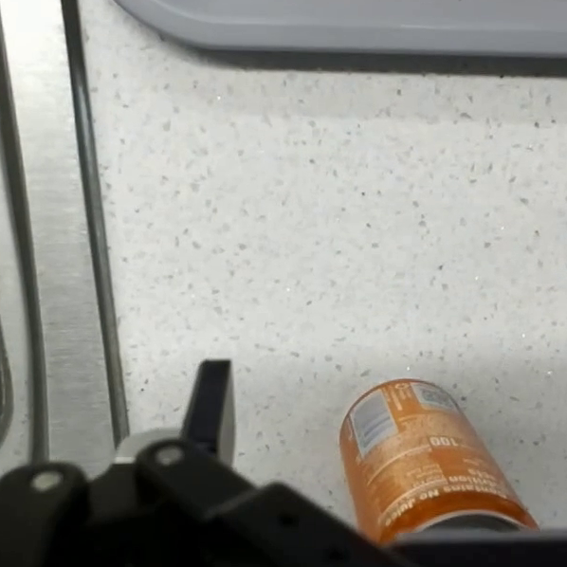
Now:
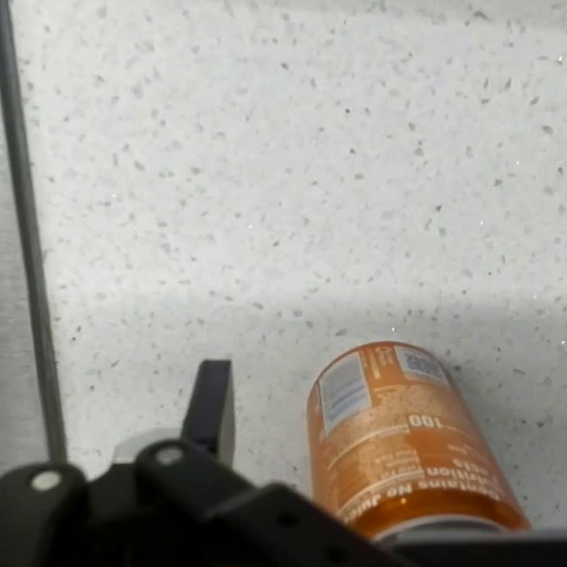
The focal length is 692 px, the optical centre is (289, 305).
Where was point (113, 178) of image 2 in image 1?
[175, 256]
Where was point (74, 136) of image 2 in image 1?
[143, 223]
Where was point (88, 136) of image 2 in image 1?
[155, 223]
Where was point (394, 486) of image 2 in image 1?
[425, 492]
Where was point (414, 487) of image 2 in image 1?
[440, 491]
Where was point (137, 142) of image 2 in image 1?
[194, 227]
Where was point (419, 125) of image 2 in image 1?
[421, 202]
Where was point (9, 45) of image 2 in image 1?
[91, 156]
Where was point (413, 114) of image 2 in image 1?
[416, 194]
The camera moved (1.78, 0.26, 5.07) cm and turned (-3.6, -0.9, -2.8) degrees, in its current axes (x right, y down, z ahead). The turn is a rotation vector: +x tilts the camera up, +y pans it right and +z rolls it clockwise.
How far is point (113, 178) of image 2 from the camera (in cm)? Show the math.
Same point in image 1: (175, 256)
Lens distortion: small
Corrected for the turn = (175, 256) rotated by (3.6, 0.9, 2.8) degrees = (189, 207)
Disparity in x = 189 − 113 = 76 px
Pixels from centre = 189 − 289 = -100 px
Depth = (focal length × move right − pixels from centre × move ahead) / disparity = (692 × 1.78 − (-100) × 5.07) / 76 = (1231.76 − (-507)) / 76 = 1738.76 / 76 = 22.9 cm
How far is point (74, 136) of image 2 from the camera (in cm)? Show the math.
Same point in image 1: (143, 223)
Lens distortion: small
Corrected for the turn = (143, 223) rotated by (3.6, 0.9, 2.8) degrees = (158, 172)
Disparity in x = 158 − 74 = 84 px
Pixels from centre = 158 − 289 = -131 px
Depth = (focal length × move right − pixels from centre × move ahead) / disparity = (692 × 1.78 − (-131) × 5.07) / 84 = (1231.76 − (-664.17)) / 84 = 1895.93 / 84 = 22.6 cm
